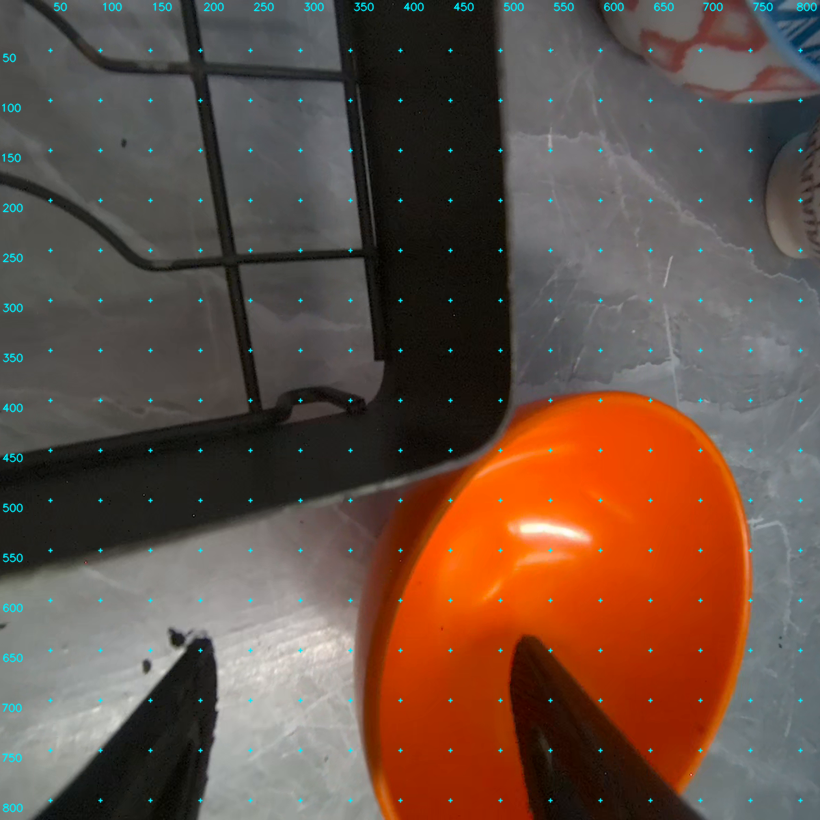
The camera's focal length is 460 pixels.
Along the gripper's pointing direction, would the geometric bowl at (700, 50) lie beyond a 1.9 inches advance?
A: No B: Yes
B
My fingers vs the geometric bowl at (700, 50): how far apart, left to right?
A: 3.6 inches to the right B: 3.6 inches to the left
A
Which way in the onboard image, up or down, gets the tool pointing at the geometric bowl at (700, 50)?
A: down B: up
B
